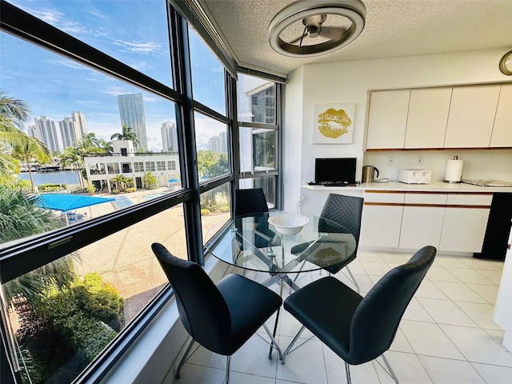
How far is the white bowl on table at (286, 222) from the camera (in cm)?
180.3
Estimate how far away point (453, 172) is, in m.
2.81
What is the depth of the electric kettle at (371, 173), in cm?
305.9
